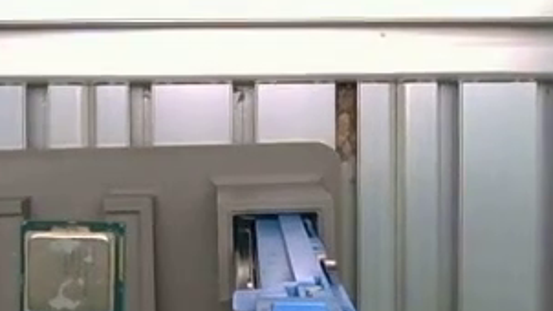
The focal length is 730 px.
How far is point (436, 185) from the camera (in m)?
0.282
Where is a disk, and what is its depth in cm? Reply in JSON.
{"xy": [288, 271], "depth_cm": 17.7}
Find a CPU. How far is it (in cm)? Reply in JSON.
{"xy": [68, 273], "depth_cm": 25.7}
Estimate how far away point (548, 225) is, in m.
0.283
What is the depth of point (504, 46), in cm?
28.2
